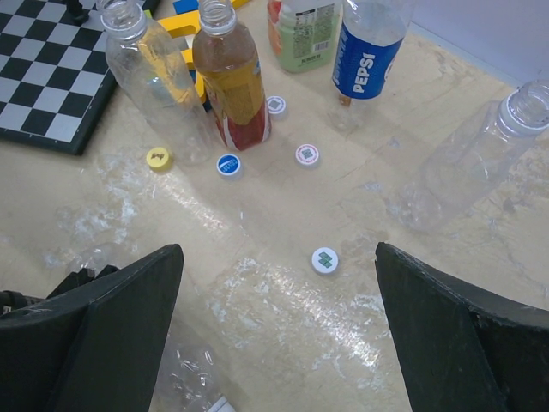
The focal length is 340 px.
### If the yellow cap seen at [159, 158] gets towed away from the middle of the image, which side goes first, left or right?
left

### Which half of the frame is the worse place to drop a tool that must not touch the blue-labelled bottle seen at [374, 27], right or left?
right

### If the image is covered over from the top downward, is the white cap seen at [324, 261] hidden before the yellow cap seen at [159, 158]?
no

### Sliding the yellow cap seen at [159, 158] away from the white cap seen at [324, 261]? Push it left or right, as the camera sees it?
left

### If someone wants to set a spoon beside the white cap seen at [324, 261] on the same side as the gripper, which side, left or right, in the camera's view should they use?
left

